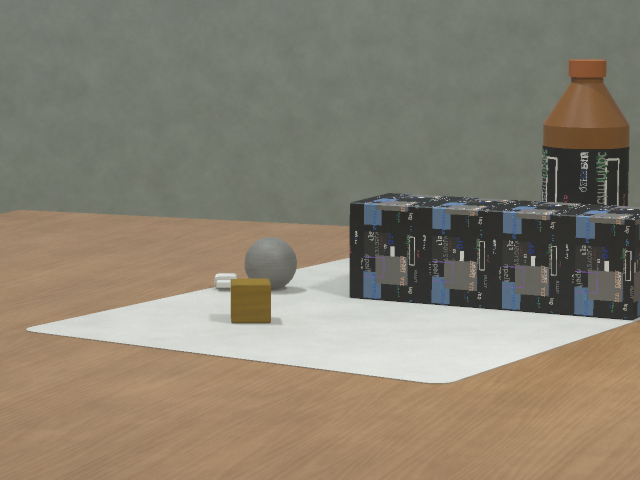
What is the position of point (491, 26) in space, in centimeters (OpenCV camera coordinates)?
(40.4, -50.3, 497.0)

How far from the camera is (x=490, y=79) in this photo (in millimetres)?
4986

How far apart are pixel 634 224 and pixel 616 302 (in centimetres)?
5.7

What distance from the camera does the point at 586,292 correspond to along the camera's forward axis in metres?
1.48

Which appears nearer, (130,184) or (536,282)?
(536,282)

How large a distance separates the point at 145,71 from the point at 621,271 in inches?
142.88

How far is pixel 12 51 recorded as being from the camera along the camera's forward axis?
16.464 ft

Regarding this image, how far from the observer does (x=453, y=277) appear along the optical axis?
59.79 inches

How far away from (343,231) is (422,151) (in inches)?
121.50

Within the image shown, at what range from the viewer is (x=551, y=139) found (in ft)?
5.49

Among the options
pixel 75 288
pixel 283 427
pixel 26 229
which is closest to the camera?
pixel 283 427

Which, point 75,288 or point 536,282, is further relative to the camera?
point 75,288

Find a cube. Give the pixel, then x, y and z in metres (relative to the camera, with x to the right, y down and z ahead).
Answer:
(250, 301), at (-0.048, 0.042, 1.445)

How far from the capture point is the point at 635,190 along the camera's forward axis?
5009mm

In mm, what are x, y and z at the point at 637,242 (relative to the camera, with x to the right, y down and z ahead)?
(220, 2, 1462)

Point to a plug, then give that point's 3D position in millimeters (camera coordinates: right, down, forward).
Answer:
(223, 280), at (-73, 31, 1594)

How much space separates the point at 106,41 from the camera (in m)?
5.01

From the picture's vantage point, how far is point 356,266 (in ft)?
5.09

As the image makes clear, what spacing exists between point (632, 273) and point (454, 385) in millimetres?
263
